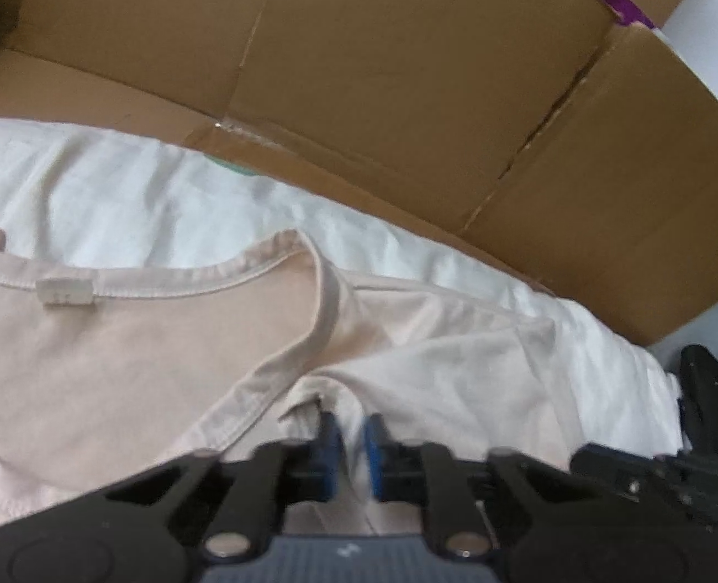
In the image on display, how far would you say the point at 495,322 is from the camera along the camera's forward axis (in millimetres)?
232

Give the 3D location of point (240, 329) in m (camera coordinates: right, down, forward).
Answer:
(-0.051, 0.016, 0.168)

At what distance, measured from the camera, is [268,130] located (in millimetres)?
301

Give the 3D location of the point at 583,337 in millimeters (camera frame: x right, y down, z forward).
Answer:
(169, 32, 271)

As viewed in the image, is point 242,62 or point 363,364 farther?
point 242,62

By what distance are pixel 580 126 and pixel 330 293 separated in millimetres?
198

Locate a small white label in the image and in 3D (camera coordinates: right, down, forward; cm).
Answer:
(66, 292), at (-12.2, -0.2, 13.8)

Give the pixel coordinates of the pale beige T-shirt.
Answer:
[77, 370]

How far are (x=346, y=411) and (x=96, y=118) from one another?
11.57 inches

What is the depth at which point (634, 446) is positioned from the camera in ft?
0.749

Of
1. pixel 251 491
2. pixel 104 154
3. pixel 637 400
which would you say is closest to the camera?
pixel 251 491

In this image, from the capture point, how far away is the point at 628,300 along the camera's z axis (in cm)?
30.4

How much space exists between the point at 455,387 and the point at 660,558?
144mm

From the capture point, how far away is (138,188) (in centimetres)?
19.5

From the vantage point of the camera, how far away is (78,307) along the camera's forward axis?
0.142 metres

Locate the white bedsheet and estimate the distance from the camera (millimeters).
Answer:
(77, 187), 175 millimeters

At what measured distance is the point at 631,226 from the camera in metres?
0.257

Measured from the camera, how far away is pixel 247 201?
225 millimetres

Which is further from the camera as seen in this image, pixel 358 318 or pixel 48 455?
pixel 358 318

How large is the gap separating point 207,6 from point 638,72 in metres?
0.304
